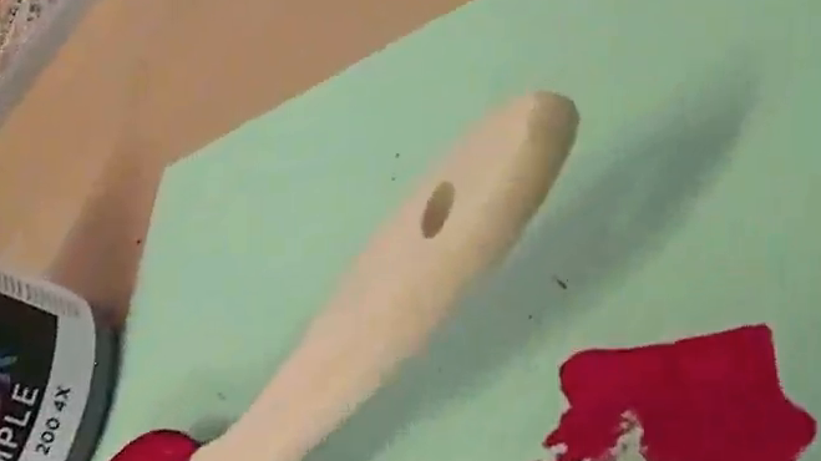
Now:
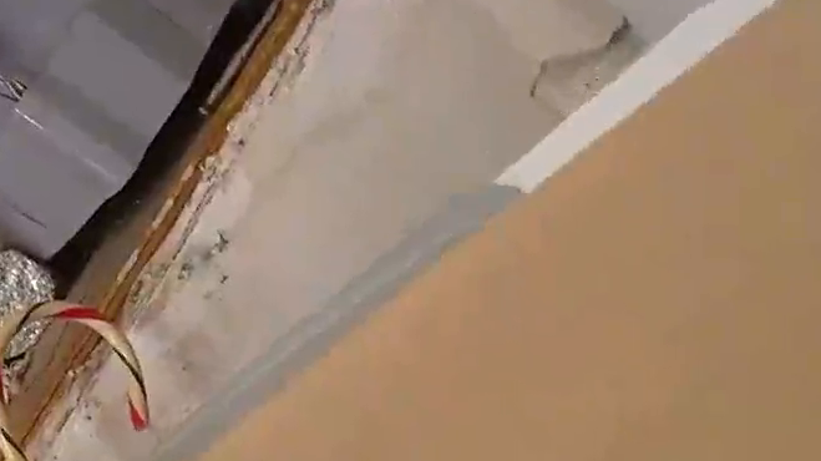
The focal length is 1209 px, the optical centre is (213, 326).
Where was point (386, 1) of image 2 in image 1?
out of view
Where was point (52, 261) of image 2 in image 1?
out of view
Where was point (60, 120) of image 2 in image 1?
out of view
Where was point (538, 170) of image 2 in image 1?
out of view
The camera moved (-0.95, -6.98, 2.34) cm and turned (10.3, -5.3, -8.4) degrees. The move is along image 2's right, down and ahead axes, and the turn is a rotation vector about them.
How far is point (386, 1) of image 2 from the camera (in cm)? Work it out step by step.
In image 1: out of view, so can't triangulate
Depth ≈ 171.3 cm
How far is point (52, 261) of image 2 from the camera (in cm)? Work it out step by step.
In image 1: out of view, so can't triangulate
Depth ≈ 198.1 cm
